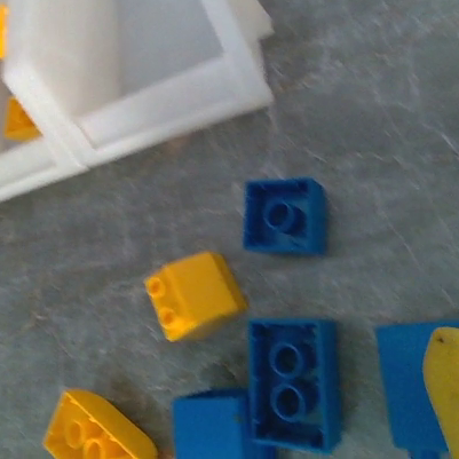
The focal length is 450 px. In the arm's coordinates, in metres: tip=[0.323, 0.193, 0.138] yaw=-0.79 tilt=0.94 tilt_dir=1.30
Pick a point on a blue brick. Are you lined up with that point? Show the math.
Blue brick: at (292, 382)
Going straight down, the gripper lands at: (358, 340)
Gap right in the image ≈ -0.023 m
Gap up in the image ≈ -0.016 m
Image right, in the arm's axes = (cos(yaw), sin(yaw)) = (cos(-0.79), sin(-0.79)) = (0.704, -0.710)
Image up, in the arm's axes = (-sin(yaw), cos(yaw)) = (0.710, 0.704)
Move = gap right · image right + gap up · image up = -0.023 · (0.704, -0.710) + (-0.016) · (0.710, 0.704) = (-0.028, 0.005) m
New position = tip + move = (0.323, 0.193) + (-0.028, 0.005) = (0.295, 0.198) m
Distance to move = √((-0.028)² + 0.005²) = 0.028 m
Lined up (within 0.02 m)? 0.028 ≥ 0.02, so no
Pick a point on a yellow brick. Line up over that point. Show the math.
Yellow brick: at (195, 294)
Going straight down, the gripper lands at: (358, 340)
Gap right in the image ≈ -0.066 m
Gap up in the image ≈ 0.020 m
Image right, in the arm's axes = (cos(yaw), sin(yaw)) = (cos(-0.79), sin(-0.79)) = (0.704, -0.710)
Image up, in the arm's axes = (-sin(yaw), cos(yaw)) = (0.710, 0.704)
Move = gap right · image right + gap up · image up = -0.066 · (0.704, -0.710) + 0.020 · (0.710, 0.704) = (-0.032, 0.061) m
New position = tip + move = (0.323, 0.193) + (-0.032, 0.061) = (0.291, 0.254) m
Distance to move = √((-0.032)² + 0.061²) = 0.069 m
Lined up before the move (within 0.02 m)? 0.069 ≥ 0.02, so no
